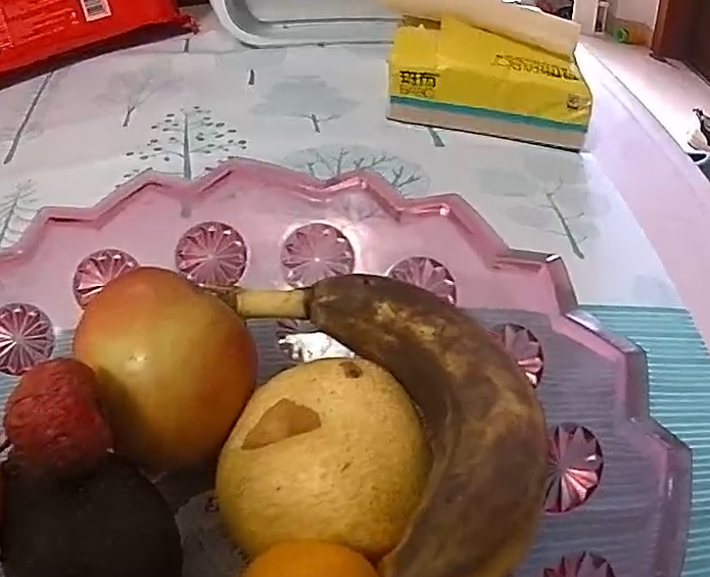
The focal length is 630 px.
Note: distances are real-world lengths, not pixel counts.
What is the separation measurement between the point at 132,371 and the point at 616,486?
0.481 ft

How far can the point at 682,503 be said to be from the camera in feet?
0.49

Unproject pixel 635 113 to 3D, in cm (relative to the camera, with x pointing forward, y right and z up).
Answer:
(46.8, 23.3, 15.5)

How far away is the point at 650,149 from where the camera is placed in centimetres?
42.8

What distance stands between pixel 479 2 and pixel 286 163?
17.7cm

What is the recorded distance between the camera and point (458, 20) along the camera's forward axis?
396mm

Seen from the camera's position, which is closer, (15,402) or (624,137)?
(15,402)

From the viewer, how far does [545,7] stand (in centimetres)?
291.4

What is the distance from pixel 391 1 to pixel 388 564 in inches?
14.83

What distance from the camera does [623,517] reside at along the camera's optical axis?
0.16 meters

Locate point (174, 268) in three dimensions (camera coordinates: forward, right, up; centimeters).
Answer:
(24.6, -7.2, 1.0)

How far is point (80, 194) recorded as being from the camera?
36.1 cm

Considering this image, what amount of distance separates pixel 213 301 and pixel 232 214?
2.72 inches

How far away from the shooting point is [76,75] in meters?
0.51

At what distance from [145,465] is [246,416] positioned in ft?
0.12

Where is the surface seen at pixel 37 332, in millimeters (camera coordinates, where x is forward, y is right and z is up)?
(220, -122, -13)

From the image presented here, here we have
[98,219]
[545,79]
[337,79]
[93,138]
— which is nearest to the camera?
[98,219]

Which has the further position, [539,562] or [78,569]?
[539,562]

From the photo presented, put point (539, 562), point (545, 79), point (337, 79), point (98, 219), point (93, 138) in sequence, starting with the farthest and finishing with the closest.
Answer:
point (337, 79) > point (93, 138) > point (545, 79) > point (98, 219) > point (539, 562)

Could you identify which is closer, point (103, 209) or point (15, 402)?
point (15, 402)

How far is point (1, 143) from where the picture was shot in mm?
422

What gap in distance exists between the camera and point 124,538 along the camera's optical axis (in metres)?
0.15

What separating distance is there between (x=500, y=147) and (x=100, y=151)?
263 mm
